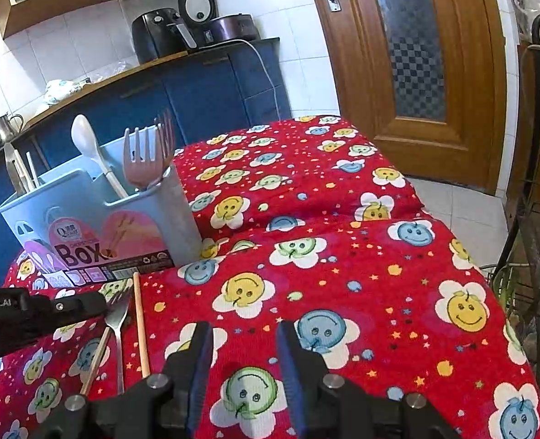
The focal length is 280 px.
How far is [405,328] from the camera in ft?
0.425

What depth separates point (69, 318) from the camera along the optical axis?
14.3 centimetres

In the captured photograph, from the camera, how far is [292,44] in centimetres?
127.0

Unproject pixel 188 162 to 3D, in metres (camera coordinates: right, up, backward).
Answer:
(-0.124, 0.091, -0.419)

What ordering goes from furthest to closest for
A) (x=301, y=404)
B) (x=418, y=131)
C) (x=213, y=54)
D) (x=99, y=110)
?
(x=418, y=131), (x=213, y=54), (x=99, y=110), (x=301, y=404)

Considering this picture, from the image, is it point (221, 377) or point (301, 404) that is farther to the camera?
point (221, 377)

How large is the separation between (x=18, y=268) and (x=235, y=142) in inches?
15.75

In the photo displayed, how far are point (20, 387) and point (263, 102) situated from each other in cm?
138.1

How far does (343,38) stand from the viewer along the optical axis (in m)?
1.084

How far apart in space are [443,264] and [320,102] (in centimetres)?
142.5

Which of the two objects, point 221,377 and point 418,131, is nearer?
point 221,377

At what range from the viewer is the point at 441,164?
1.182 metres

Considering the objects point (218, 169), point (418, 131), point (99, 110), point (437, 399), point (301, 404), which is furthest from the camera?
point (418, 131)

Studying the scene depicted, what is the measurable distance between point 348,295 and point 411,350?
0.052 meters

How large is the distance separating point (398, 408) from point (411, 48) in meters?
1.368

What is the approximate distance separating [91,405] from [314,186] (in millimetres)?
247

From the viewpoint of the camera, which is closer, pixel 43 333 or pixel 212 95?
pixel 43 333

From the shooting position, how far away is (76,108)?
602mm

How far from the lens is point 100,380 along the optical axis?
5.30 inches

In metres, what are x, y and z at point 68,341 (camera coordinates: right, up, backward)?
(-0.164, -0.095, -0.169)

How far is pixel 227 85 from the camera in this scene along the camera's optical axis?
3.545ft

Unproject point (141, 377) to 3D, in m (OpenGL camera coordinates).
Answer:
(-0.076, -0.093, -0.134)

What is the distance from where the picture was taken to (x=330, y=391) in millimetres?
70
